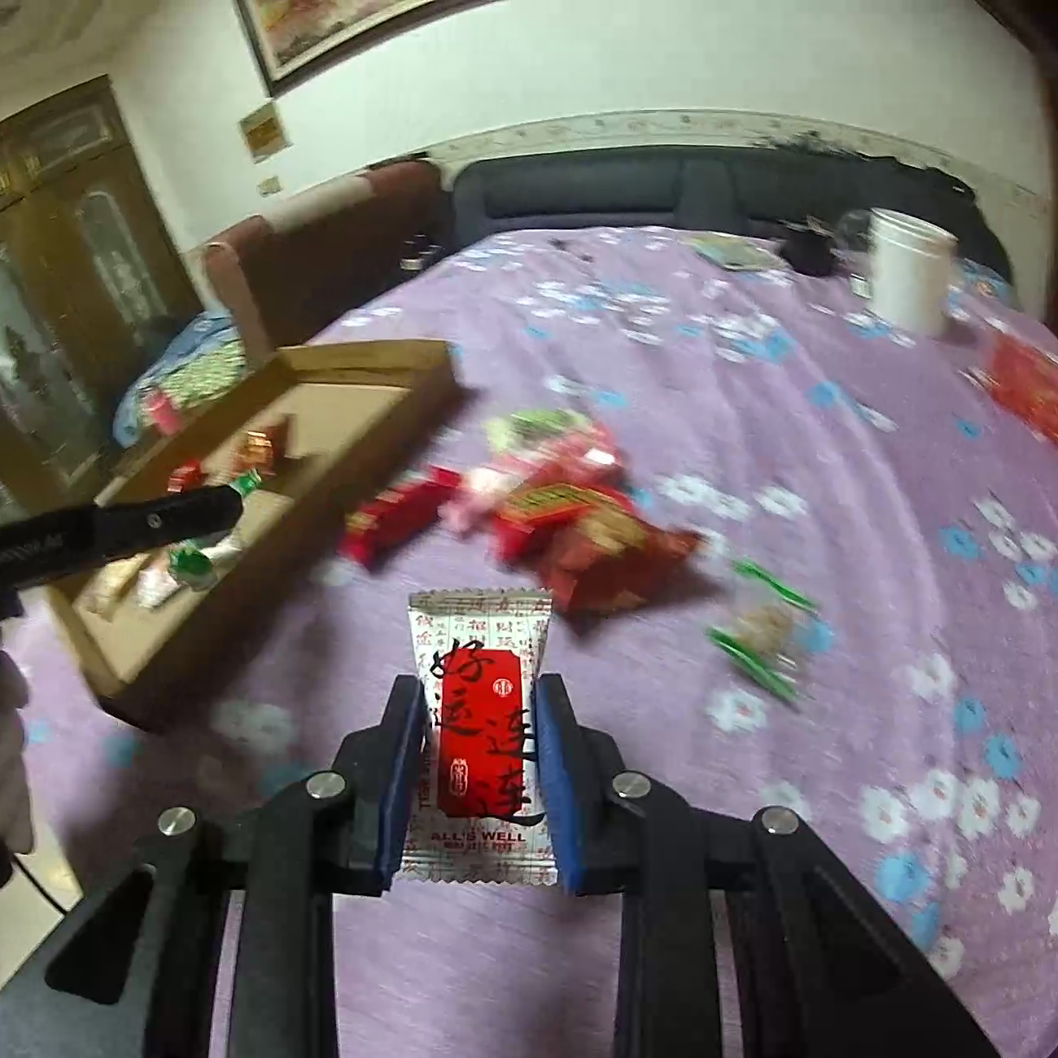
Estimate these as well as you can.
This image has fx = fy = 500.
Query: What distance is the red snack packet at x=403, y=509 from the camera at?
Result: 0.250 m
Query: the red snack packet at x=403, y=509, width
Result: 0.028 m
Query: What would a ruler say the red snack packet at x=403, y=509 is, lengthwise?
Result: 0.073 m
